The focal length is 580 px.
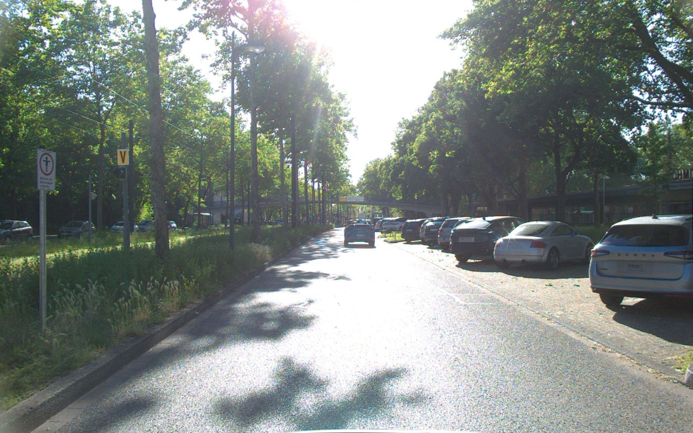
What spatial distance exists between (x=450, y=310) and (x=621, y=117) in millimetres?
31144

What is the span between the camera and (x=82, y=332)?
21.0ft

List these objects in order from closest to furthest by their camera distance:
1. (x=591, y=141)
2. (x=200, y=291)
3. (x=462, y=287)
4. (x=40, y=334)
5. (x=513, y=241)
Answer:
(x=40, y=334), (x=200, y=291), (x=462, y=287), (x=513, y=241), (x=591, y=141)

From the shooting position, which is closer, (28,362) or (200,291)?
(28,362)

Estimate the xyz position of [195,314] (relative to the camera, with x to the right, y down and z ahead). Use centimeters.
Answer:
(-237, 147, 881)

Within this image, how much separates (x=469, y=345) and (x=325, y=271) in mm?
10335

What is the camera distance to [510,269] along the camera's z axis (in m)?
17.2

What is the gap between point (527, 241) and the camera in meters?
16.4

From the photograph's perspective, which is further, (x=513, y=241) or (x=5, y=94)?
(x=5, y=94)

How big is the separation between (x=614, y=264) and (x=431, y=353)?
419cm

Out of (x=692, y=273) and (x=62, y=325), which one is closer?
(x=62, y=325)

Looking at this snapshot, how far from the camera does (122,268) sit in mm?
10315

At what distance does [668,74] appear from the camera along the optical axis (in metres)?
21.8

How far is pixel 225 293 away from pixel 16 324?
4303mm

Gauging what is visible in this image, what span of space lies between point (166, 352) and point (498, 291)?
799 centimetres

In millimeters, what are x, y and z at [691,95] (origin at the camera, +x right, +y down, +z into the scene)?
(15145, -5017, 26036)

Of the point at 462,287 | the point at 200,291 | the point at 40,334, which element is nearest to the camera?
the point at 40,334

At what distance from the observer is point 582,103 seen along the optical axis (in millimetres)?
31419

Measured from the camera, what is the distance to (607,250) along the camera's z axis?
9.32 m

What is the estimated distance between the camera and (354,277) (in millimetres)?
15638

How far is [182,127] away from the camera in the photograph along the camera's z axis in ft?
159

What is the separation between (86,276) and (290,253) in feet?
55.4

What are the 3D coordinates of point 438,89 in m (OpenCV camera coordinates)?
(6.02, -8.23, 40.63)
